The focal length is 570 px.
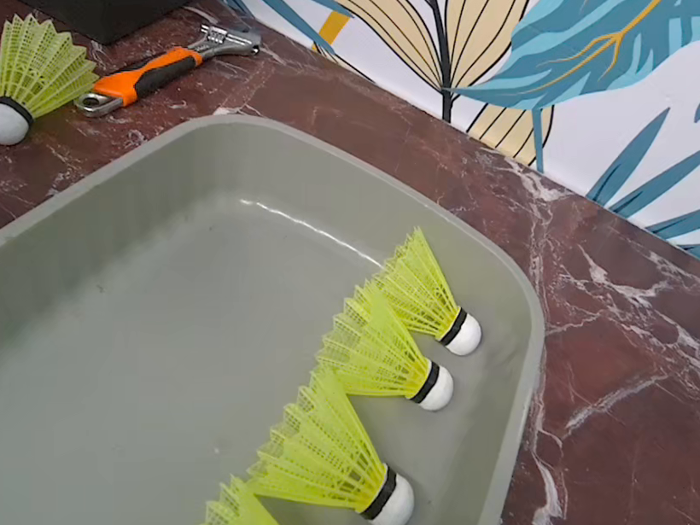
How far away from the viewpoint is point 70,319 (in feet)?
1.091

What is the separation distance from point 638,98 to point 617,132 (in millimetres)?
36

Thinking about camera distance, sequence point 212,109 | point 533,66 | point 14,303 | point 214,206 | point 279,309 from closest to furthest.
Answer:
point 14,303, point 279,309, point 214,206, point 212,109, point 533,66

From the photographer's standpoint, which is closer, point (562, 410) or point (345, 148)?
point (562, 410)

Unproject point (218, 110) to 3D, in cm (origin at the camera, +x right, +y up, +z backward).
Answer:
(-11.0, 12.1, -49.9)

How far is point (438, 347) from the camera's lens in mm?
377

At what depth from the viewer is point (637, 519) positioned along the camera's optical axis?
33.6 cm

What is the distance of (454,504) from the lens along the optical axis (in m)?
0.291

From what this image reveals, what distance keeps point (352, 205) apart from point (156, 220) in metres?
0.127

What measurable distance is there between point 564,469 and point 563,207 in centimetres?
25.9

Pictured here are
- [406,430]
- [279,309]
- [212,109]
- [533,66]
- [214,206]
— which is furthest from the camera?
[533,66]

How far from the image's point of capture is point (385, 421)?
337 mm

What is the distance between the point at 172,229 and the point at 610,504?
0.320 meters

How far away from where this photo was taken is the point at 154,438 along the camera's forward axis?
303 millimetres

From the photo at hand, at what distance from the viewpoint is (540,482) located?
33.7cm

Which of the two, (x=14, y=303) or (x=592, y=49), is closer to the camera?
(x=14, y=303)

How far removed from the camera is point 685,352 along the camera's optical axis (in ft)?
1.439

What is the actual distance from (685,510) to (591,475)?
0.065 meters

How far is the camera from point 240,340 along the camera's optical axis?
0.351 m

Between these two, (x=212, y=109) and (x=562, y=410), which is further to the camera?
(x=212, y=109)

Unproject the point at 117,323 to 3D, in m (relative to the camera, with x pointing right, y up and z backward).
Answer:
(-0.130, -0.032, -0.341)

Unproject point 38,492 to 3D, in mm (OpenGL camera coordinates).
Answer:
(-139, -97, -276)

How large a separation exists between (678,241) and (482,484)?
0.424m
